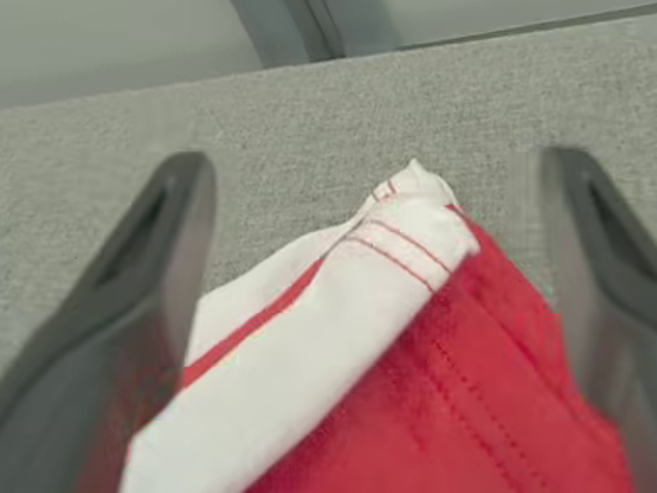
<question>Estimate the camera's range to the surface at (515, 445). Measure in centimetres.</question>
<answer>Roughly 18 centimetres from the viewpoint.</answer>
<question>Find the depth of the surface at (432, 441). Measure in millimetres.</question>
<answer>Approximately 182 millimetres.</answer>
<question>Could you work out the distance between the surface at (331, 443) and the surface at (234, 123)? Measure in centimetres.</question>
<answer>Roughly 12 centimetres in a straight line.</answer>
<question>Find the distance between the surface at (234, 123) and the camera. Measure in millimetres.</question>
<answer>Close to 268 millimetres.</answer>
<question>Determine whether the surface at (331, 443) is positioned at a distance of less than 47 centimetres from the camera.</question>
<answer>yep</answer>
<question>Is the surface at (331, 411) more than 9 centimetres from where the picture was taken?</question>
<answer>yep</answer>
